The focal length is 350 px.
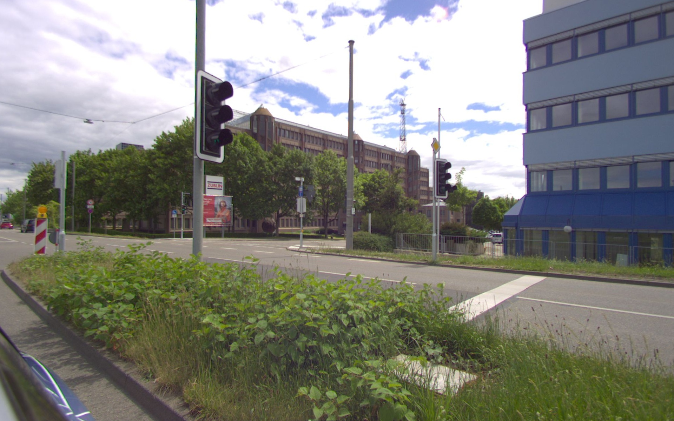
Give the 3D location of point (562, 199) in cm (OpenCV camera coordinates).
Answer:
(1294, -57, 1967)

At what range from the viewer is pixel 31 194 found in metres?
76.8

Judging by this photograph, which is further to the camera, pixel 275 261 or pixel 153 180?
pixel 153 180

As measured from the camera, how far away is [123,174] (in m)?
44.0

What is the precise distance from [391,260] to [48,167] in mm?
92077

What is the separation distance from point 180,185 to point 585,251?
39.2 m

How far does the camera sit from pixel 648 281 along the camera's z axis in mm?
7920

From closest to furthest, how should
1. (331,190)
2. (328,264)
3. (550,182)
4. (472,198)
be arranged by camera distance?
(328,264) < (550,182) < (472,198) < (331,190)

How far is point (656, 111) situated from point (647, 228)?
19.1 feet

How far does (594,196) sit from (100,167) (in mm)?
57093

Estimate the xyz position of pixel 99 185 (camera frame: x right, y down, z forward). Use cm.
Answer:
(-3025, -308, 4556)

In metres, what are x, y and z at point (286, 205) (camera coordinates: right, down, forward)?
(-5.13, -0.45, 39.58)

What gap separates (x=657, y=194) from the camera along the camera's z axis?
1714 centimetres

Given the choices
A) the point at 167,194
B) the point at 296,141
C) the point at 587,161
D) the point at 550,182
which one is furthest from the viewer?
the point at 296,141

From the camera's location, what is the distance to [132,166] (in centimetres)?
4576

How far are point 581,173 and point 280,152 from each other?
31636mm

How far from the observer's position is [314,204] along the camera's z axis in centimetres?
4186

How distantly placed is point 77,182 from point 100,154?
31.4 feet

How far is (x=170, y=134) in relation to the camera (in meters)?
47.5

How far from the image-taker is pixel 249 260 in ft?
42.0

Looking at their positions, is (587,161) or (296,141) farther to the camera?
(296,141)

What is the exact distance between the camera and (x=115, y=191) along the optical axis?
4373cm

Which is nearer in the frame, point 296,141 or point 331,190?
point 331,190
